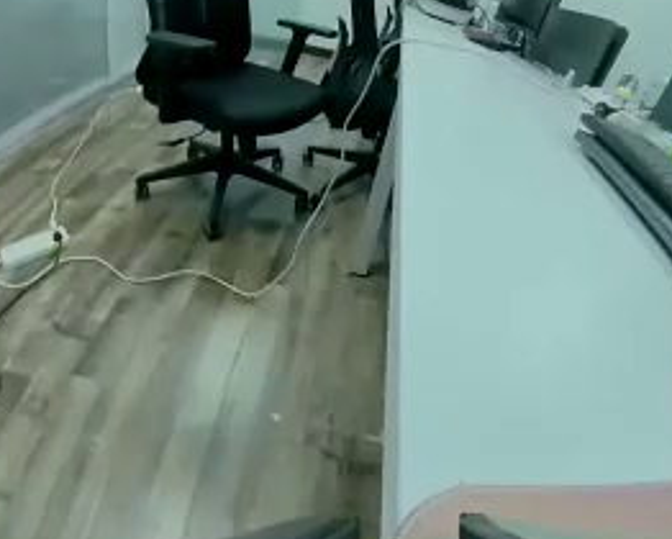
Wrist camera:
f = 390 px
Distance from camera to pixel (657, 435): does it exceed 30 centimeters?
no
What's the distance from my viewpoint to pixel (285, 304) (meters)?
1.187 meters or so.
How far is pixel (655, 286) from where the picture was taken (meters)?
I'd say 0.230 meters.
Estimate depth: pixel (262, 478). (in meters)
0.777 meters or so.
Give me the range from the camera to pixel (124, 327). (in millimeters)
Pixel (124, 327) sits about 1024 millimeters away.
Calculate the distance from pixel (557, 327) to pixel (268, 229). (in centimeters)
Roughly 134.5 centimeters in a straight line.
